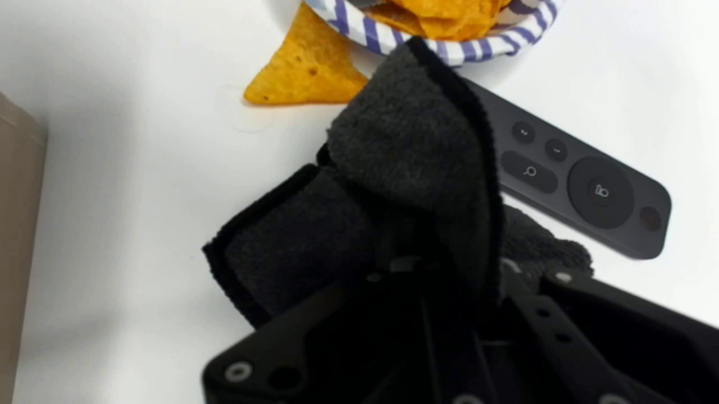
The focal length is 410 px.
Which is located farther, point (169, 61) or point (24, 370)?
point (169, 61)

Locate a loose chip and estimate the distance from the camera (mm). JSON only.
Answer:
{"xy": [308, 67], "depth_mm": 205}

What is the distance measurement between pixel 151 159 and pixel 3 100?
2.06 inches

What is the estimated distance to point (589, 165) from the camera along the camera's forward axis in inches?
8.61

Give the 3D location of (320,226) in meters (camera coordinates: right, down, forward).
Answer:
(-0.015, 0.008, 0.144)

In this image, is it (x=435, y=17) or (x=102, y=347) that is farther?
(x=435, y=17)

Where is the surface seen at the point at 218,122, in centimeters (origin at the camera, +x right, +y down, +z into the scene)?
(-6.7, -3.8, 19.2)

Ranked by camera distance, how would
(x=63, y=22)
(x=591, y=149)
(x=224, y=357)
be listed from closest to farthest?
(x=224, y=357) → (x=63, y=22) → (x=591, y=149)

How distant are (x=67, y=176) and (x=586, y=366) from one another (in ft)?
0.645

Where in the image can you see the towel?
[415, 140]

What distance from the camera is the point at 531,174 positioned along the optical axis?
0.692 ft

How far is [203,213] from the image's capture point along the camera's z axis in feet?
0.593

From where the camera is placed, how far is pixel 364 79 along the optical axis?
0.211m

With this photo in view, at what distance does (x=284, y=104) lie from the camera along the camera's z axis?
0.651 ft

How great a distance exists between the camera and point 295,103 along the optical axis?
20.1 cm

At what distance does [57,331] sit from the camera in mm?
160

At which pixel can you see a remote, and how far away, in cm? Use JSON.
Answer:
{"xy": [583, 174], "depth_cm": 21.7}

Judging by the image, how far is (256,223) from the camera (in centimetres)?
14.7

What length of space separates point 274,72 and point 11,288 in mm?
137

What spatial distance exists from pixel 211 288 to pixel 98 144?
3.15 inches
